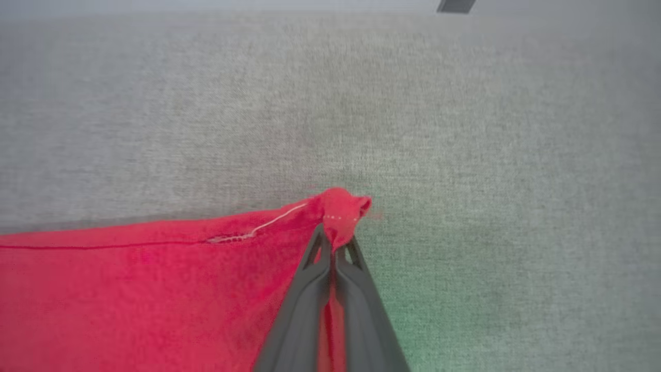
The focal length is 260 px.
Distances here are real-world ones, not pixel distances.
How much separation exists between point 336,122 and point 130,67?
0.441ft

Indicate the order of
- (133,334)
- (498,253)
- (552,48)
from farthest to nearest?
1. (552,48)
2. (498,253)
3. (133,334)

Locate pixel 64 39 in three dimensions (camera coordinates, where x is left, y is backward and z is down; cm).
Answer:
(18.1, -16.1, -9.9)

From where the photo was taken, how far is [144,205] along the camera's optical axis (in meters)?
0.130

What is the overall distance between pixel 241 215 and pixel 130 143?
8.2cm

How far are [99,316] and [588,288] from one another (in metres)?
0.244

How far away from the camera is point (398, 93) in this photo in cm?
15.6

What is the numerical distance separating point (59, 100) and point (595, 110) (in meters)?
0.343

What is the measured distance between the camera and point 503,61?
0.551 ft

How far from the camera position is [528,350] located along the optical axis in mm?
123

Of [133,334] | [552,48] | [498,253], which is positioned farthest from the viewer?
[552,48]

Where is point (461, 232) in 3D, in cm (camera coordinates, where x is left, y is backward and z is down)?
(-7.0, -13.6, 2.6)

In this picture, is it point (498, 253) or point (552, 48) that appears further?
point (552, 48)

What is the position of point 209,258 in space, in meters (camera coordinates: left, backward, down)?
(0.054, -0.114, 0.033)

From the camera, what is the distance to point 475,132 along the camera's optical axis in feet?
0.497

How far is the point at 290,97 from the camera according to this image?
15.2 centimetres

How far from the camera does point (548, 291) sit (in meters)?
0.130

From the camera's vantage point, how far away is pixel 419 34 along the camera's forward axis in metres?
0.170

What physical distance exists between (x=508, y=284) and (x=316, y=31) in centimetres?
18.8

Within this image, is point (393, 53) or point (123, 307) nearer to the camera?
point (123, 307)

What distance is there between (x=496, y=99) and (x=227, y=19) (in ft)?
0.604

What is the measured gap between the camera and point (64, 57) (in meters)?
0.157

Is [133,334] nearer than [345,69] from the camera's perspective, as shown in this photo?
Yes
